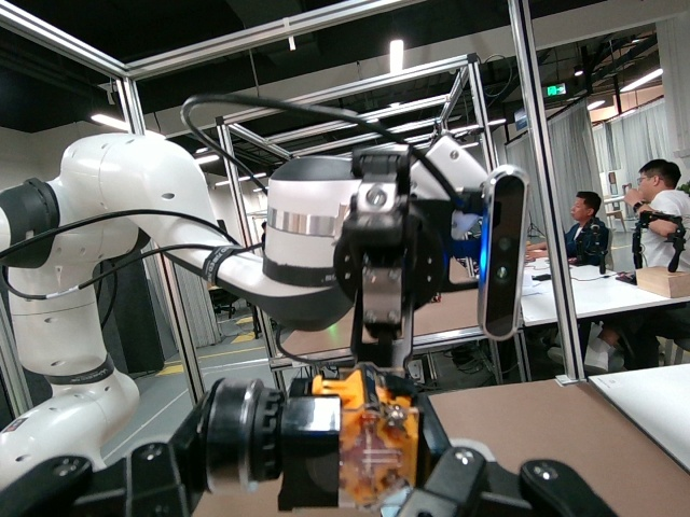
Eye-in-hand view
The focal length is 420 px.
| range to the switch near (361, 452) | 4.8 inches. |
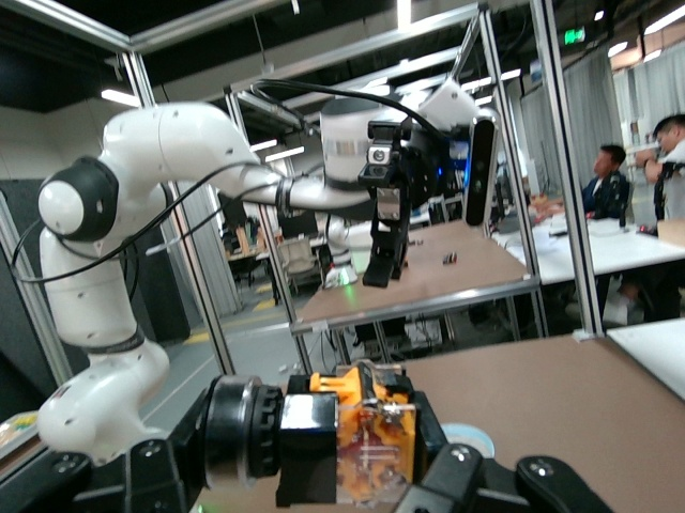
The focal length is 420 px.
| range to the switch near (359, 434) | 4.8 inches. |
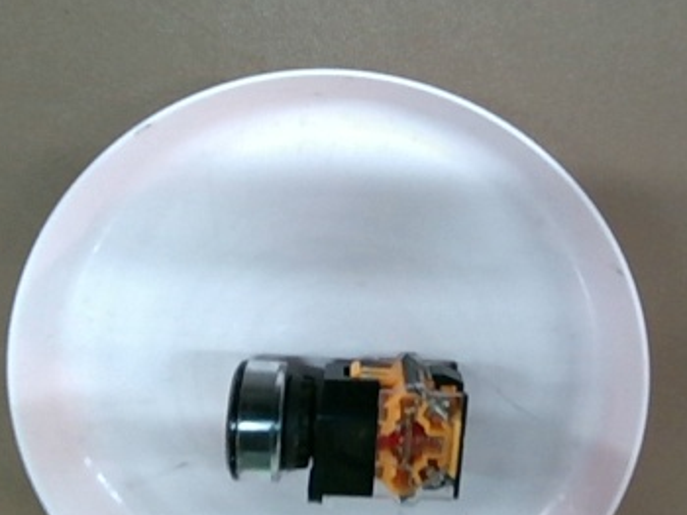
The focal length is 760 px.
| range to the orange switch near (350, 429) | 8.1 inches. |
